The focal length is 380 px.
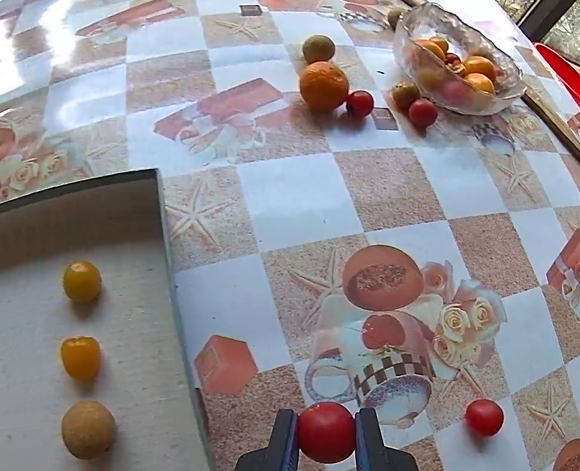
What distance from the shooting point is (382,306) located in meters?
0.214

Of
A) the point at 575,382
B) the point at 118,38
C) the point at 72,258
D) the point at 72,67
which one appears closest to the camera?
the point at 72,258

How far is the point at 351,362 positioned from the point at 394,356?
0.026 metres

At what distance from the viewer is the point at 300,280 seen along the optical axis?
21.2cm

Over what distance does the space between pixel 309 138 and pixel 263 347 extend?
0.480 feet

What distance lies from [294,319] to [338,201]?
0.269 feet

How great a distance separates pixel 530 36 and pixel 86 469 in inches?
68.00

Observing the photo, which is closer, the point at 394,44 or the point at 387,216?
the point at 387,216

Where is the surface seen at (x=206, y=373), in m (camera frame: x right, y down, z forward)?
(-0.043, 0.068, 0.180)

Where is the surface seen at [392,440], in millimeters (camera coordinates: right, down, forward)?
(55, 109, 179)

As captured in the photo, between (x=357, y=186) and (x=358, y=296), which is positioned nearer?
(x=358, y=296)

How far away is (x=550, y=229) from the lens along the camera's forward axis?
275 mm

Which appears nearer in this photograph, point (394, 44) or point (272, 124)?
point (272, 124)

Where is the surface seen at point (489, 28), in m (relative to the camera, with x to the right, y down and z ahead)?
(0.255, -0.303, 0.423)

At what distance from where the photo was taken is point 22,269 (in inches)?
7.23

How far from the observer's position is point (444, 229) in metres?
0.247

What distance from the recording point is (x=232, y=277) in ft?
0.675

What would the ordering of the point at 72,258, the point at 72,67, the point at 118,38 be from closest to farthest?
the point at 72,258
the point at 72,67
the point at 118,38

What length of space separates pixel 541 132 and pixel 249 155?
1.011ft

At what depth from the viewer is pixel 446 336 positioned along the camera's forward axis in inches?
8.33

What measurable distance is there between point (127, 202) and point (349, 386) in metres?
0.158

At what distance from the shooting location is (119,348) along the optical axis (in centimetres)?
17.5

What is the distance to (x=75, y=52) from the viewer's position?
274 mm
